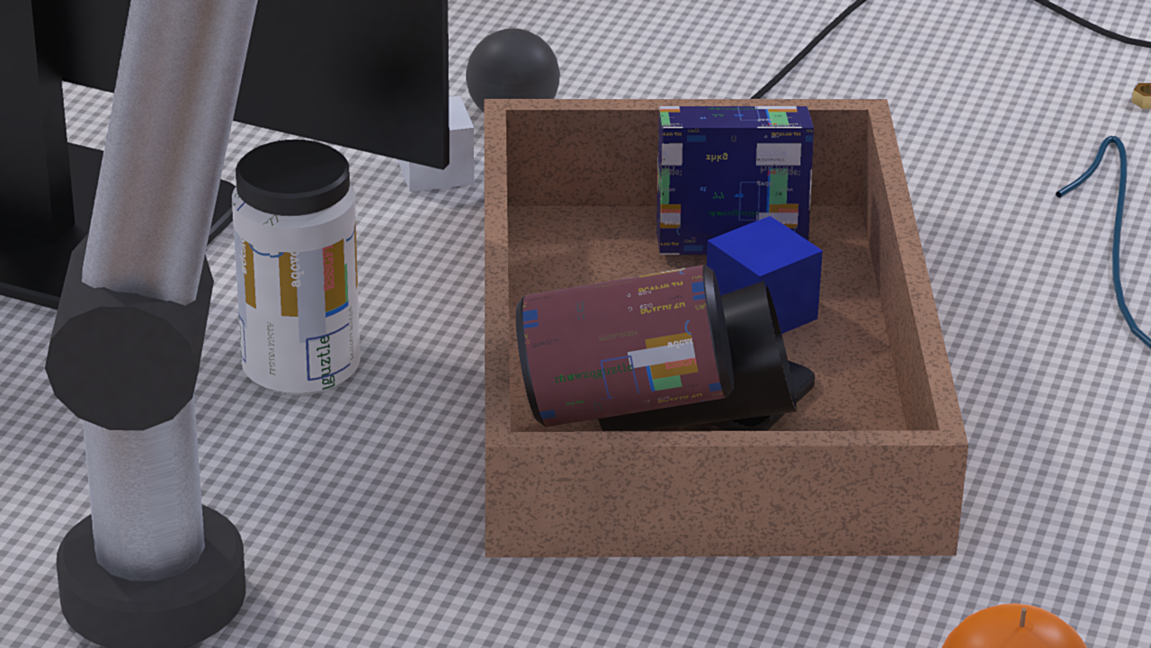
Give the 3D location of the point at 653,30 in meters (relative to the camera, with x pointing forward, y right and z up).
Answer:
(2.135, 0.056, 0.213)

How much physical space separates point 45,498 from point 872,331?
511 millimetres

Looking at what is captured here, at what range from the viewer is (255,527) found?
163.7cm

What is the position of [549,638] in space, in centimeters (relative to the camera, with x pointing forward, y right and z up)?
(156.1, -1.4, -16.7)

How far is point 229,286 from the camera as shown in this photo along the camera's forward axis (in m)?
1.842

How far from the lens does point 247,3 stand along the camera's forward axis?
4.491ft

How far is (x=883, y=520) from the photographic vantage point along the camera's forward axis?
161.1 centimetres

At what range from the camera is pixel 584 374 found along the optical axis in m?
1.596

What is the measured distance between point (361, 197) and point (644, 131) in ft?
0.635

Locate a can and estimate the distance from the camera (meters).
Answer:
[624,346], 1.592 meters

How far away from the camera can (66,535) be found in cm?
157.6

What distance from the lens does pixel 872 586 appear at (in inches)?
63.09

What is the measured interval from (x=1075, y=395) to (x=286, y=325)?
0.470 m

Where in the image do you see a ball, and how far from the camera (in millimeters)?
(512,67), 1976 millimeters

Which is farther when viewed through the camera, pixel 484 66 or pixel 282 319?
pixel 484 66

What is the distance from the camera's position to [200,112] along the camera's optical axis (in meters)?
1.389

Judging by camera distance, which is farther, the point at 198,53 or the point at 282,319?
the point at 282,319

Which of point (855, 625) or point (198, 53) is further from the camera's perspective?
point (855, 625)

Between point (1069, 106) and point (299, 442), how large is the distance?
2.127 ft
